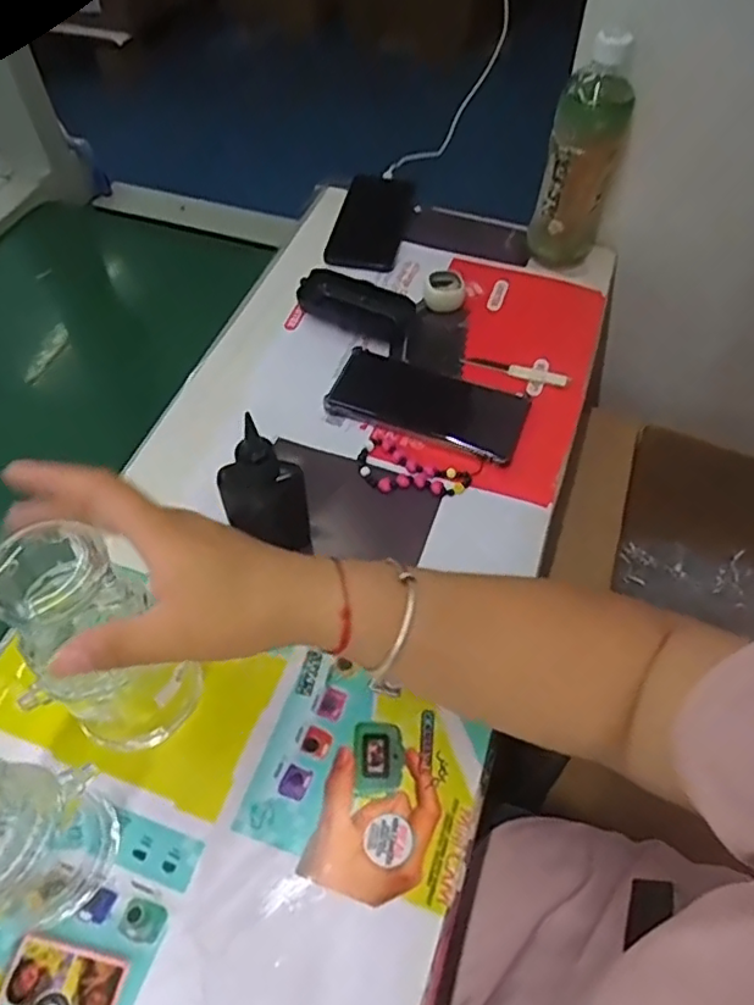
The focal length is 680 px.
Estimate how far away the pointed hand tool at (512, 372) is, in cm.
61.8
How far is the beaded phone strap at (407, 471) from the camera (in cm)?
54.9
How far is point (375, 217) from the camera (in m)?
0.726
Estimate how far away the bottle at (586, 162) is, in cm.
63.3
